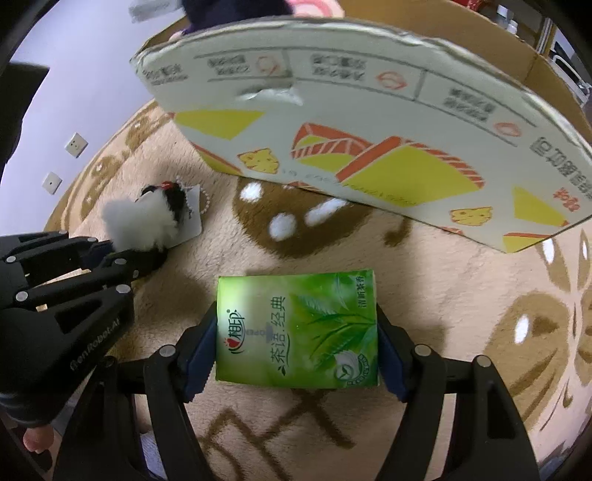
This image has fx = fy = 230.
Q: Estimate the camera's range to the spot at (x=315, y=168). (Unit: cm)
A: 11.7 cm
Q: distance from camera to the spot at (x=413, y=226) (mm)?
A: 134 mm
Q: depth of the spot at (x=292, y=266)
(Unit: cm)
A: 13.8 cm
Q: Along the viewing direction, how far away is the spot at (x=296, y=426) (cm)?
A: 10.6 cm
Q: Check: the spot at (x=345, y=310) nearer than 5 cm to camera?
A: no
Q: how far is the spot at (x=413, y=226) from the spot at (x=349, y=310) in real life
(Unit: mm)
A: 81 mm
